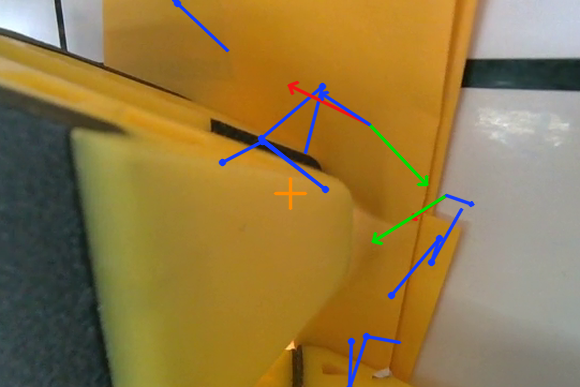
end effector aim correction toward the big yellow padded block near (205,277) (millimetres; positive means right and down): (-10, -50)
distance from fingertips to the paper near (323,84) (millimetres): 61
